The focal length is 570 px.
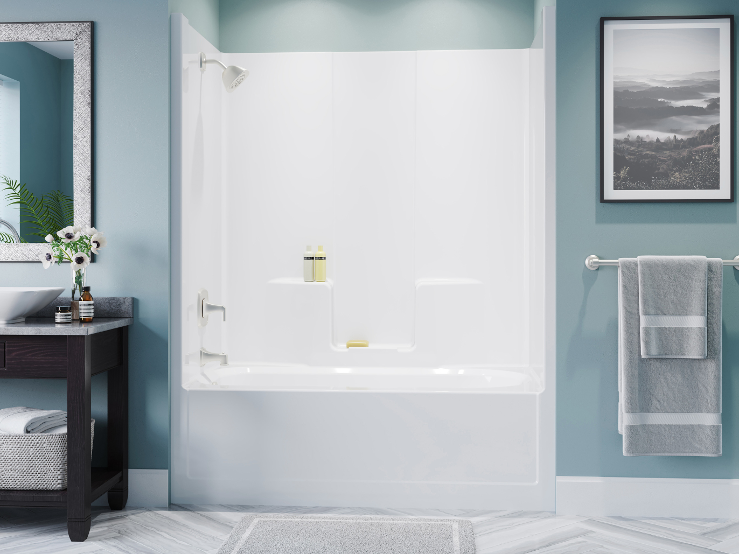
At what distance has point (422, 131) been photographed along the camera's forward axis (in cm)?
280

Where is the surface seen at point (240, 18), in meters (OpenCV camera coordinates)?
(-0.63, -1.27, 2.81)

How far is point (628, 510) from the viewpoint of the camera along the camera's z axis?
216 cm

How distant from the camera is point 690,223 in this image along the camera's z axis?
2.13 metres

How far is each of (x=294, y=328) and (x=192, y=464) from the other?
31.3 inches

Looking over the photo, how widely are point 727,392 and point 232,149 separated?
237 centimetres

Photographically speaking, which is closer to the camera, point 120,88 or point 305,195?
point 120,88

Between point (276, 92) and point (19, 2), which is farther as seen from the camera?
point (276, 92)

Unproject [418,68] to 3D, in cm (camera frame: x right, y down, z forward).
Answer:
(24, -101, 278)

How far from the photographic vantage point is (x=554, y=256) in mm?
2172

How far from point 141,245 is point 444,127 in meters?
1.50

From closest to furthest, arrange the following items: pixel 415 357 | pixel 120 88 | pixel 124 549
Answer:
pixel 124 549 → pixel 120 88 → pixel 415 357

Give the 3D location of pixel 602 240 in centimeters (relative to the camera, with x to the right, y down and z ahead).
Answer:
(87, -13, 216)

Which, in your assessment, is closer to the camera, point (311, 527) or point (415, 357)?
point (311, 527)

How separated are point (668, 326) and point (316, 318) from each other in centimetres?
150

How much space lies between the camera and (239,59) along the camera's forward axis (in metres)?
2.81

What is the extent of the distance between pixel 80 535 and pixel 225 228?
1.47 metres

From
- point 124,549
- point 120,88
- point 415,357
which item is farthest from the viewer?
point 415,357

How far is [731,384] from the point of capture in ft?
7.01

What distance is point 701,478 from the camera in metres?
2.15

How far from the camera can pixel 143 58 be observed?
2195 millimetres

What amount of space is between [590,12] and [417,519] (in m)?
1.99

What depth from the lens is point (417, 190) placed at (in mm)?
2811
